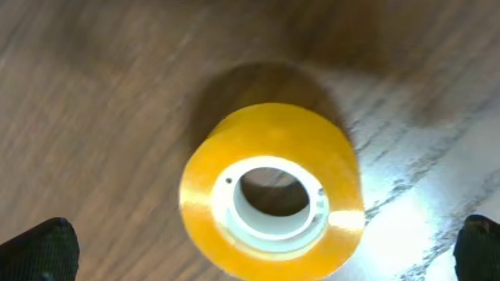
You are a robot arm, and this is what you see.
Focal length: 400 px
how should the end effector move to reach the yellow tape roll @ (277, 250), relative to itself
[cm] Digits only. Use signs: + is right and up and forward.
[0.5, -2.3, 2.3]
